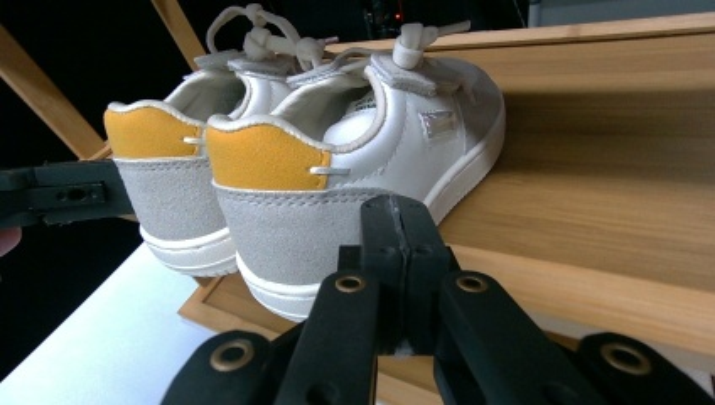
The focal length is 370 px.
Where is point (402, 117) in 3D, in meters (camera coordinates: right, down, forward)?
(0.012, -0.022, 0.095)

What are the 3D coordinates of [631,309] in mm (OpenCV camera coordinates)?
(80, 31, 106)

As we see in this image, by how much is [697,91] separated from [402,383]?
0.836 ft

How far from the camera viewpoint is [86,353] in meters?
0.39

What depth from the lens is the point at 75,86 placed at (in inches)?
35.78

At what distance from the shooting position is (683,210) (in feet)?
0.43

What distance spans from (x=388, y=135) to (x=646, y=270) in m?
0.10

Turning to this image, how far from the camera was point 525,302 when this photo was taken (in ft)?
0.38

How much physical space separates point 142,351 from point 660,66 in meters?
0.48

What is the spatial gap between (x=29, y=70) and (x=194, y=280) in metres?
0.24

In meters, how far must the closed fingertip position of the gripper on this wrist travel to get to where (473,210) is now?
0.06

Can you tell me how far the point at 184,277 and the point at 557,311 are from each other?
0.42m

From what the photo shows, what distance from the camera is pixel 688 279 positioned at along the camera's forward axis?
113 millimetres

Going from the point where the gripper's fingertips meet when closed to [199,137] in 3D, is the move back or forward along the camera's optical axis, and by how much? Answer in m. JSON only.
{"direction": "forward", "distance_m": 0.036}

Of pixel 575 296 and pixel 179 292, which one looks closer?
pixel 575 296

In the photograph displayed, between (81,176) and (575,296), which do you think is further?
(81,176)

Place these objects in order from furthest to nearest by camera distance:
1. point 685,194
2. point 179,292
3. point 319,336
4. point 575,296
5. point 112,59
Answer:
1. point 112,59
2. point 179,292
3. point 685,194
4. point 575,296
5. point 319,336

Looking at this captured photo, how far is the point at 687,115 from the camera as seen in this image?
166mm

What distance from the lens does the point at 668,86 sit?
0.603ft

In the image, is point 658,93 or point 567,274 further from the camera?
point 658,93

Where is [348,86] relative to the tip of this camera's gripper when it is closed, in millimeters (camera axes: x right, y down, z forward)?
(-12, -44, 8)

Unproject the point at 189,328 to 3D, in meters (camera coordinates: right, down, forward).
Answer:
(-0.175, 0.132, 0.382)

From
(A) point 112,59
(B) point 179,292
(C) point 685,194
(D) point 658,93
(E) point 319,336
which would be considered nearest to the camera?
(E) point 319,336

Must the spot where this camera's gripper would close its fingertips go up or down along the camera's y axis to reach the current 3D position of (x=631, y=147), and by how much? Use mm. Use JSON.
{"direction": "up", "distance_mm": 31}

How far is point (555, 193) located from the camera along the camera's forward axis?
15.2 centimetres

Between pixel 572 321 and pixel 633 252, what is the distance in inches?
1.52

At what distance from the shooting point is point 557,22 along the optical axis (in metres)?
1.48
